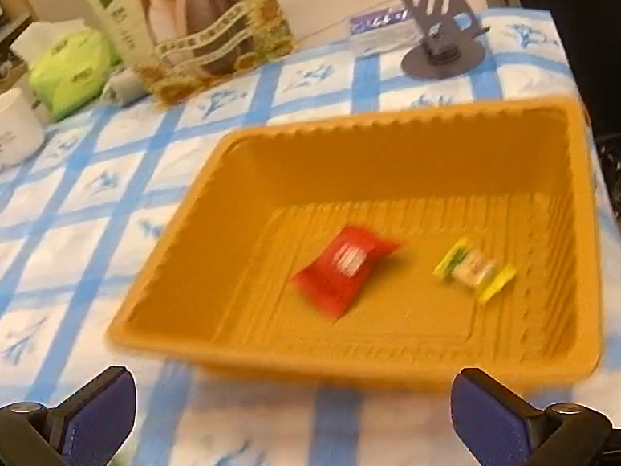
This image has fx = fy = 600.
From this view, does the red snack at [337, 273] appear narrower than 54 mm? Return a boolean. true
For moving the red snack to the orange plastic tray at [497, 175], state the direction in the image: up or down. up
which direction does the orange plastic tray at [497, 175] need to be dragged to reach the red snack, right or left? left
